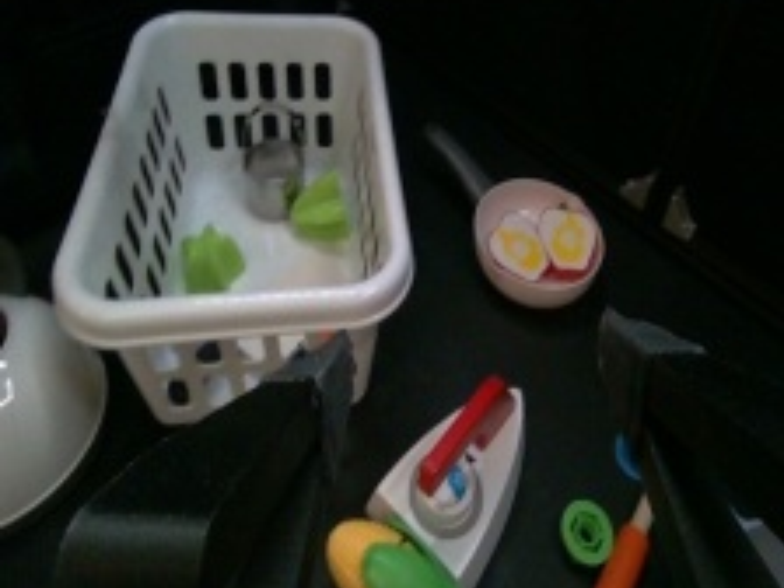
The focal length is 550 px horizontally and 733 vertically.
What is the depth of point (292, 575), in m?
0.107
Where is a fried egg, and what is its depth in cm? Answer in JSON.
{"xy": [537, 236], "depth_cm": 50.9}
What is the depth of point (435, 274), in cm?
49.8
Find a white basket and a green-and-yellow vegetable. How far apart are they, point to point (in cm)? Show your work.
White basket: at (218, 187), depth ≈ 53.3 cm
Green-and-yellow vegetable: at (407, 582), depth ≈ 28.9 cm
Offset in the image plane ≈ 27.7 cm
Depth offset = 53.3 - 28.9 = 24.4 cm
Distance = sqrt(offset in the image plane^2 + depth offset^2) = sqrt(27.7^2 + 24.4^2) = 36.9 cm
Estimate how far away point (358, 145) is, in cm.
52.0
